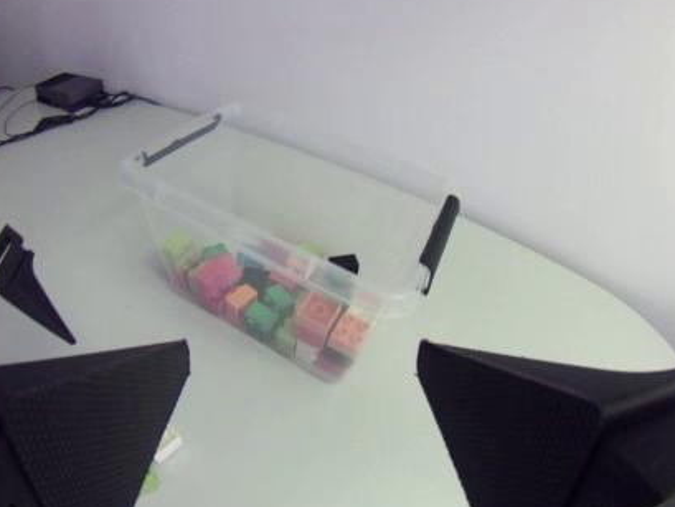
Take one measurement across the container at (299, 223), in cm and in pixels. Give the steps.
Physical size ≈ 22.5 cm
Edges: (232, 324), (316, 133)
Size in pixels = √((316 − 232)² + (324 − 133)²) = 209 px
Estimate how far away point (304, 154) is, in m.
0.41
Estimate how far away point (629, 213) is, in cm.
45.5
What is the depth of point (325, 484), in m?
0.29
